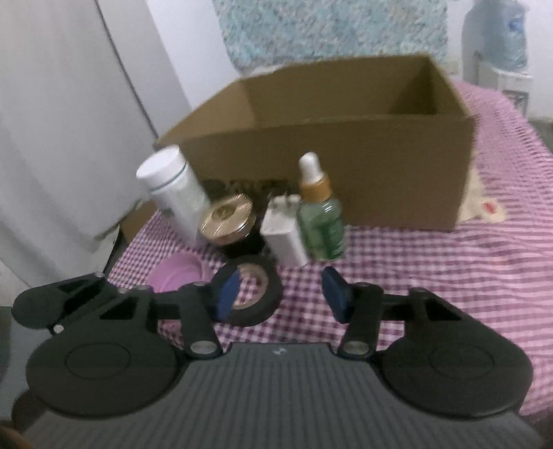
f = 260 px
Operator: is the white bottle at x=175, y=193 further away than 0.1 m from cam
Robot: yes
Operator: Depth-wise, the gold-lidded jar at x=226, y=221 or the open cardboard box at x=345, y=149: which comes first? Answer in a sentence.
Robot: Out of the gold-lidded jar at x=226, y=221 and the open cardboard box at x=345, y=149, closest to the camera is the open cardboard box.
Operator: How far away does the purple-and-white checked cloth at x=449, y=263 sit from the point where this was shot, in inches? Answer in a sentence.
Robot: In this image, the depth of the purple-and-white checked cloth at x=449, y=263 is roughly 8.7 in.
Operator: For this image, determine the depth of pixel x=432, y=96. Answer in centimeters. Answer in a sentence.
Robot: Seen from the camera, pixel x=432, y=96 lies at a depth of 29.6 cm.
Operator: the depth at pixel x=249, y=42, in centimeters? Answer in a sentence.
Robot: The estimated depth of pixel x=249, y=42 from the camera is 122.0 cm.
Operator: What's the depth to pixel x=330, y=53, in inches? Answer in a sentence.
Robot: Pixel x=330, y=53 appears at a camera distance of 46.7 in.
